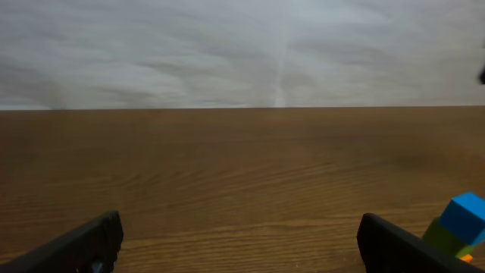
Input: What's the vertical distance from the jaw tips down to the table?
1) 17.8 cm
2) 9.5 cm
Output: 1
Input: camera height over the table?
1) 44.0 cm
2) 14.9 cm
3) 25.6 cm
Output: 3
